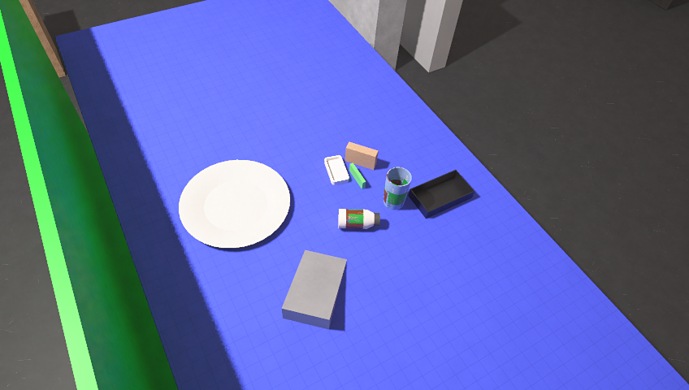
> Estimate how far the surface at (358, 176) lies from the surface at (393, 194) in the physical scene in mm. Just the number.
114
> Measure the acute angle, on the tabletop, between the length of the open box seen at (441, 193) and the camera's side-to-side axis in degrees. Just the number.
29
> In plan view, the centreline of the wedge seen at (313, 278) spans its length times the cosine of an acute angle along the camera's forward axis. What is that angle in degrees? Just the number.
9
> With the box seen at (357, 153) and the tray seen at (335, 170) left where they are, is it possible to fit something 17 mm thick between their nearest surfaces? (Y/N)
N
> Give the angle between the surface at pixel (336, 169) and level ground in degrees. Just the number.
0
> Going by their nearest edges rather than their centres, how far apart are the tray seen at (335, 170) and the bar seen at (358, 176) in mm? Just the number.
10
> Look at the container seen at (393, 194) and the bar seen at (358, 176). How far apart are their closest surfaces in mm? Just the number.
51
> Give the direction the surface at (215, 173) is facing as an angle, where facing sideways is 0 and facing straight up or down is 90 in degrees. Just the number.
76
